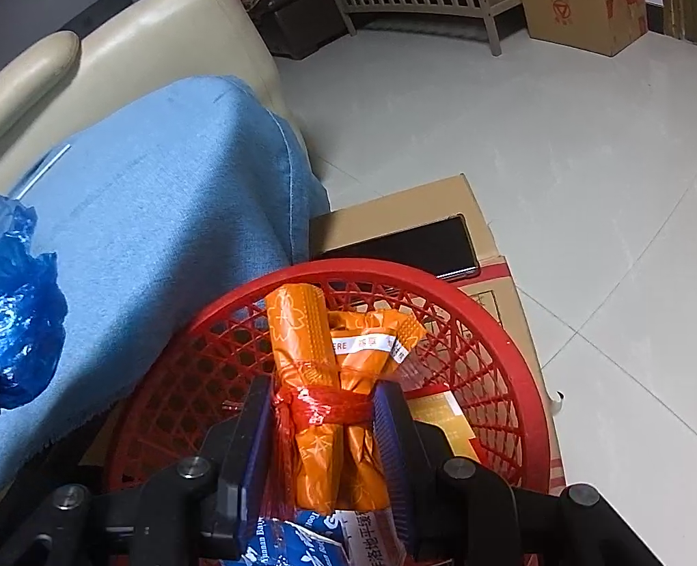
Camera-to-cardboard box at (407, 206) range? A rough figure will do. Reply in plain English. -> The depth is 0.45 meters.
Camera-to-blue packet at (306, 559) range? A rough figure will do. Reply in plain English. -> The depth is 0.20 meters.
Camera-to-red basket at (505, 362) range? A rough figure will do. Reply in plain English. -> The depth is 0.17 meters.
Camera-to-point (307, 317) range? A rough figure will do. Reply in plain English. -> The depth is 0.12 meters.
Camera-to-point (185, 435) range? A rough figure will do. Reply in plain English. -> The depth is 0.25 meters.
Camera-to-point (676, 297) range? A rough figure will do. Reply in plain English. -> The depth is 0.67 meters.
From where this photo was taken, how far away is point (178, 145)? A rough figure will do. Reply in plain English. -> Depth: 0.37 meters.
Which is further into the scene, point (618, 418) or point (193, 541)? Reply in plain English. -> Point (618, 418) is further.
